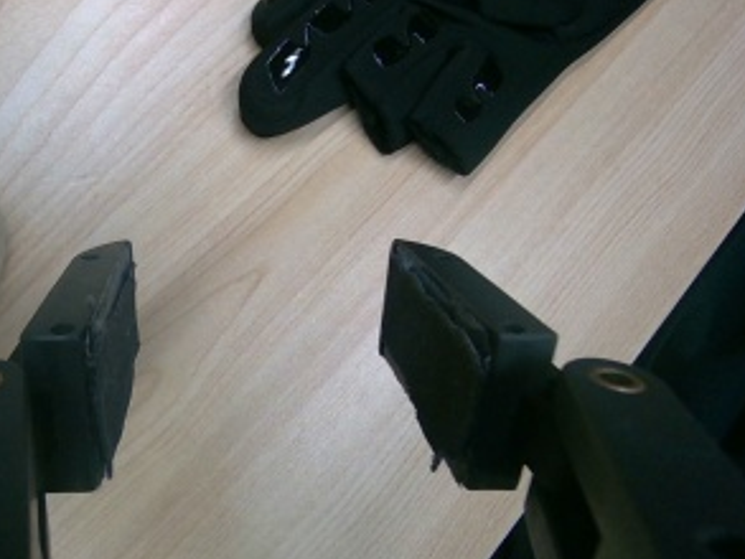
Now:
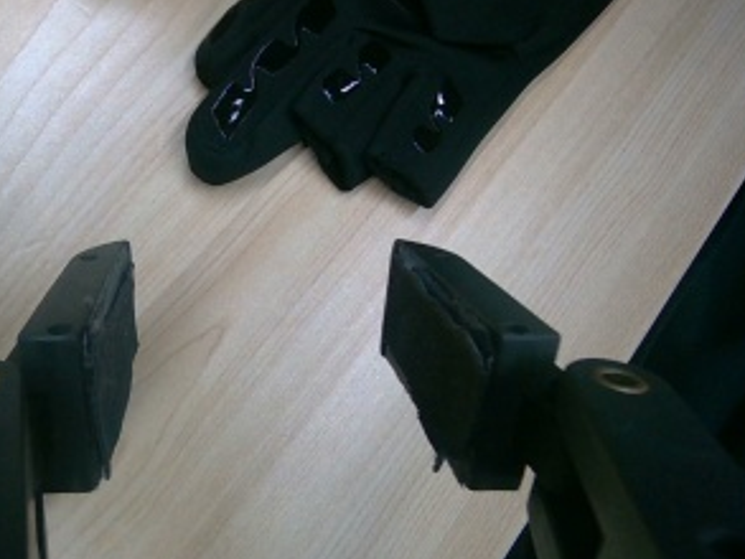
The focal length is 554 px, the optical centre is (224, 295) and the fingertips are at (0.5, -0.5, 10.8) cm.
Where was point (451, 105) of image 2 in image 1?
[492, 80]
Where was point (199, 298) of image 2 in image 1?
[241, 242]
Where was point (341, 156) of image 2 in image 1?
[386, 119]
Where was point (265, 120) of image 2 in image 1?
[316, 78]
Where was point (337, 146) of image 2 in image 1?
[382, 110]
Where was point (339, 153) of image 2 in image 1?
[383, 117]
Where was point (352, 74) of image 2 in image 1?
[401, 42]
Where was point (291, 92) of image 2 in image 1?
[342, 54]
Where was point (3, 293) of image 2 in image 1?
[54, 222]
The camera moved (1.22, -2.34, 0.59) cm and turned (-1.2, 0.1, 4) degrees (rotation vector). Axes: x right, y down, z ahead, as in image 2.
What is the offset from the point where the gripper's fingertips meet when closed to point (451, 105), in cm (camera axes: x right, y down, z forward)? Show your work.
Match in image 1: (492, 80)
Lens distortion: small
With the camera's turn undone = (492, 80) rotated by (1.2, -0.1, -4) degrees = (477, 48)
Shift in y = 48 − 105 = -57 px
Pixels from centre = 48 − 295 = -247 px
Depth = (focal length × move down − pixels from centre × move ahead) ÷ shift = (554 × (-2.34) − (-247) × 0.59) ÷ (-57) = (-1296.36 − (-145.73)) ÷ (-57) = -1150.63 ÷ (-57) = 20.2 cm
Right of the camera = (x − centre x) × depth ÷ focal length = (451 − 224) × 20.2 ÷ 554 = 8.3 cm
Down from the camera = (y − centre y) × depth ÷ focal length = (105 − 295) × 20.2 ÷ 554 = -6.9 cm
Offset = (right, down, depth) − fingertips = (8.3, -6.9, 20.2) − (0.5, -0.5, 10.8) = (7.8, -6.4, 9.4) cm
Would closing now pinch that exact spot? no
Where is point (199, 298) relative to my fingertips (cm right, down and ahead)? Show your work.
Match in image 1: (241, 242)
Lens distortion: small
With the camera's turn undone = (241, 242) rotated by (1.2, -0.1, -4) degrees = (236, 229)
Shift in y = 229 − 298 = -69 px
Pixels from centre = 229 − 295 = -66 px
Depth = (focal length × move down − pixels from centre × move ahead) ÷ shift = (554 × (-2.34) − (-66) × 0.59) ÷ (-69) = (-1296.36 − (-38.94)) ÷ (-69) = -1257.42 ÷ (-69) = 18.2 cm
Right of the camera = (x − centre x) × depth ÷ focal length = (199 − 224) × 18.2 ÷ 554 = -0.8 cm
Down from the camera = (y − centre y) × depth ÷ focal length = (298 − 295) × 18.2 ÷ 554 = 0.1 cm
Offset = (right, down, depth) − fingertips = (-0.8, 0.1, 18.2) − (0.5, -0.5, 10.8) = (-1.3, 0.6, 7.4) cm
Would closing now pinch that exact spot? no
